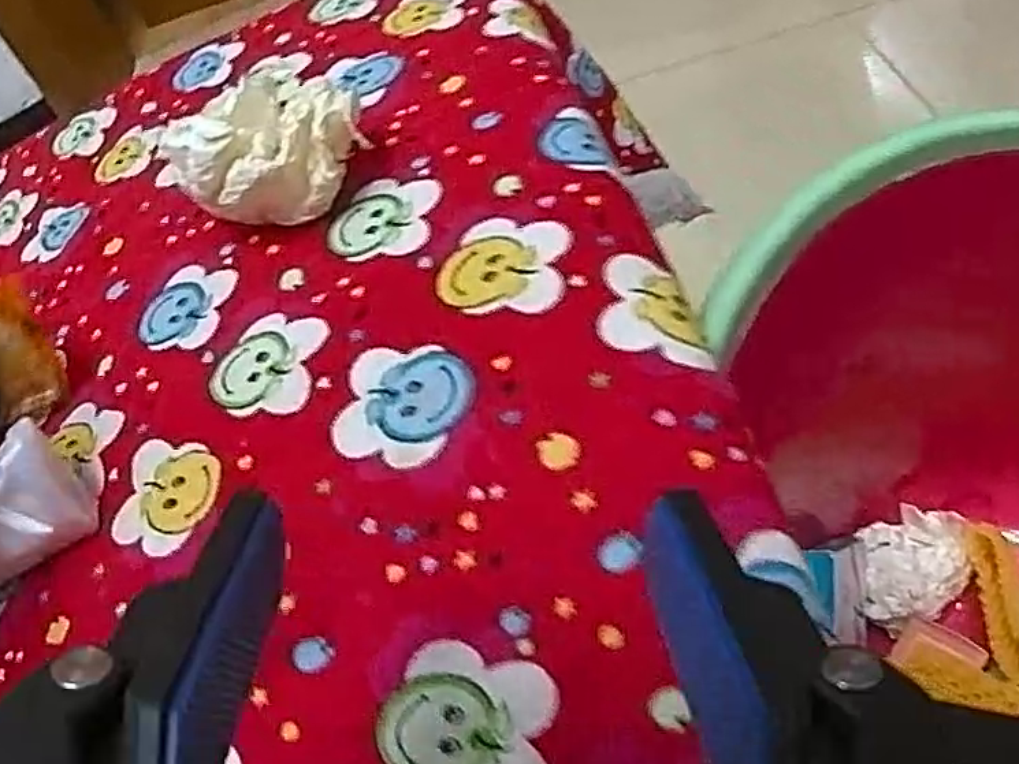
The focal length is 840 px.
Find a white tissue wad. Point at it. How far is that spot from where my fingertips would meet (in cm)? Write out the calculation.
Where the fingertips would meet: pixel (467, 526), depth ≈ 12.9 cm
White tissue wad: pixel (264, 151), depth ≈ 25.3 cm
Forward = object depth - fingertip depth = 25.3 - 12.9 = 12.4 cm
Right of the fingertips ≈ -6.2 cm
Down from the fingertips ≈ -8.1 cm
Total distance = √(forward² + right² + down²) = √(12.4² + (-6.2)² + (-8.1)²) = 16.1 cm
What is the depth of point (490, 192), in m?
0.258
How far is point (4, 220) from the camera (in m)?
0.361
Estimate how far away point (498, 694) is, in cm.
15.9
